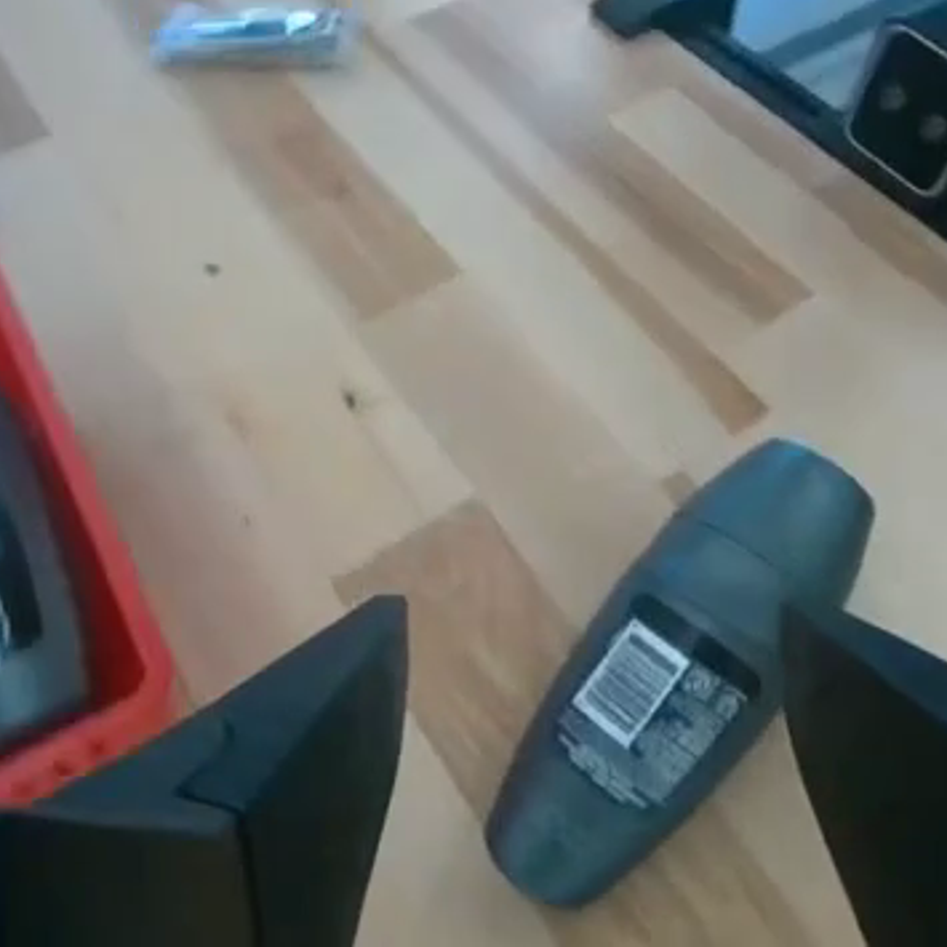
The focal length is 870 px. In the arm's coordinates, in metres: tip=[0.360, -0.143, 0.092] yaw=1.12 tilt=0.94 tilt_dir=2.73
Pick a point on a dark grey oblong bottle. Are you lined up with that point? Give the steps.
Dark grey oblong bottle: at (662, 702)
Spot straight below the gripper: (599, 789)
Error right in the image ≈ 0.014 m
Error up in the image ≈ 0.015 m
Image right, in the arm's axes = (cos(yaw), sin(yaw)) = (cos(1.12), sin(1.12)) = (0.436, 0.900)
Image up, in the arm's axes = (-sin(yaw), cos(yaw)) = (-0.900, 0.436)
Move = error right · image right + error up · image up = 0.014 · (0.436, 0.900) + 0.015 · (-0.900, 0.436) = (-0.007, 0.019) m
Target = tip + move = (0.360, -0.143) + (-0.007, 0.019) = (0.353, -0.124) m
Length of the move = √((-0.007)² + 0.019²) = 0.02025 m
Lined up (within 0.02 m)? 0.02025 ≥ 0.02, so no
